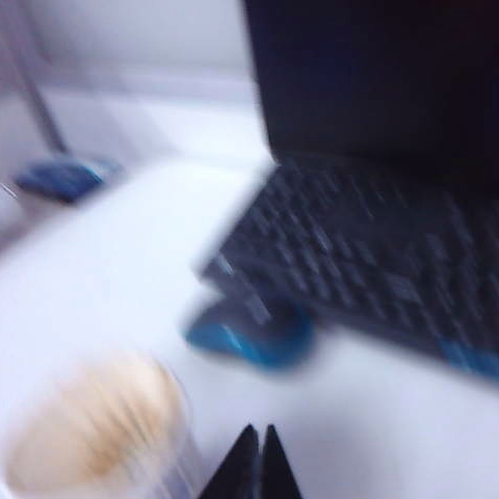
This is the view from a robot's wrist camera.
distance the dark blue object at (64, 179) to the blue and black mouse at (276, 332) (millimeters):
499
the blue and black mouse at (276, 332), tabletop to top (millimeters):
40
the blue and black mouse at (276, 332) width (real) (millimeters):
42
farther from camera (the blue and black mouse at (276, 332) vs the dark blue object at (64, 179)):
dark blue object
